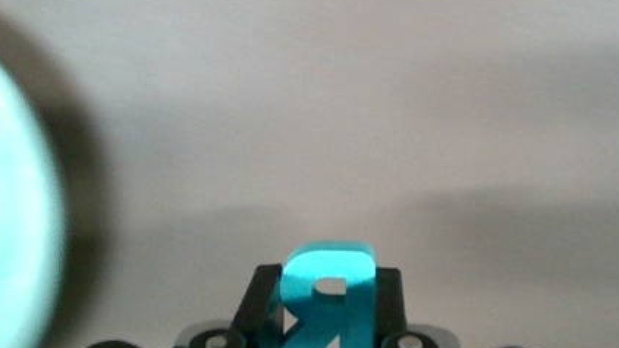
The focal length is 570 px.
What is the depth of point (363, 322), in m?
0.145
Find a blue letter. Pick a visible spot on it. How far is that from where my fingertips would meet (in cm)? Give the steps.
Where the fingertips would meet: pixel (326, 317), depth ≈ 16.4 cm
Blue letter: pixel (326, 316), depth ≈ 14.6 cm
Ahead = object depth - fingertip depth = 14.6 - 16.4 = -1.8 cm
Right of the fingertips ≈ 0.1 cm
Down from the fingertips ≈ -0.7 cm
Straight-line distance = √(ahead² + right² + down²) = √((-1.8)² + 0.1² + (-0.7)²) = 1.9 cm
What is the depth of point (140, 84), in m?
0.252
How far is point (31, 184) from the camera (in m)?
0.247
